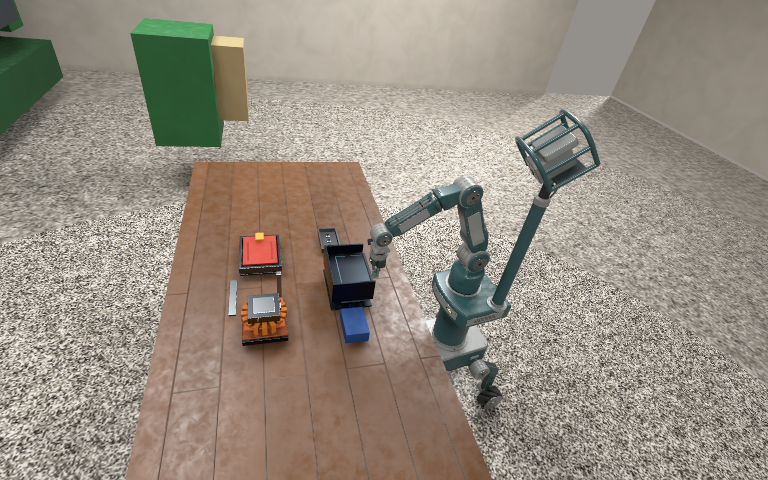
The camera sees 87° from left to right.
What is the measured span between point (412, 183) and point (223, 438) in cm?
338.5

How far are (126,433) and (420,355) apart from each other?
1534 millimetres

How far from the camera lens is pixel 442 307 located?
182.8 centimetres

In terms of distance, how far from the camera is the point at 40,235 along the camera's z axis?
2.932m

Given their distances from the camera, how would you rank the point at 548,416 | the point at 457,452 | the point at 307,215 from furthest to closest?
the point at 548,416
the point at 307,215
the point at 457,452

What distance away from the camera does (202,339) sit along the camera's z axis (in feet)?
4.745

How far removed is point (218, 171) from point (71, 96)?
395.2 cm

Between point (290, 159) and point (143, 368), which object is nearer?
point (143, 368)

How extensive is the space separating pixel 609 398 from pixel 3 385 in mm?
3353

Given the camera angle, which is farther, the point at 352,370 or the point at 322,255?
the point at 322,255

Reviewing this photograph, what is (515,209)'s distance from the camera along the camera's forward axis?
13.529 ft

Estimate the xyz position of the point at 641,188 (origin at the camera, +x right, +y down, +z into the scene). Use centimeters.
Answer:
(313.7, -62.7, 492.1)

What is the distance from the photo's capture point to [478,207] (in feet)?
5.056

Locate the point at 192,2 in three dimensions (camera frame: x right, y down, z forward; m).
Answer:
(-2.555, -3.168, 5.388)

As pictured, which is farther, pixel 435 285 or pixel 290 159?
pixel 290 159

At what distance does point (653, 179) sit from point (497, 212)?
2643 millimetres

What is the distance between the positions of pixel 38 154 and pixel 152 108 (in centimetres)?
157.0

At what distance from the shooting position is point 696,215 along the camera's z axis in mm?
4551

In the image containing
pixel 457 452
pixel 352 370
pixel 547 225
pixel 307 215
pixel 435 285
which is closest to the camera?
pixel 457 452

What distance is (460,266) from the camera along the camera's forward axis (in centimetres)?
179.4

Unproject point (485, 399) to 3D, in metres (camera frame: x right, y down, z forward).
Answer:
(0.562, 0.883, 2.236)

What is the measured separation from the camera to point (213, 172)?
233.7 centimetres

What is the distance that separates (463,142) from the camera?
17.428ft
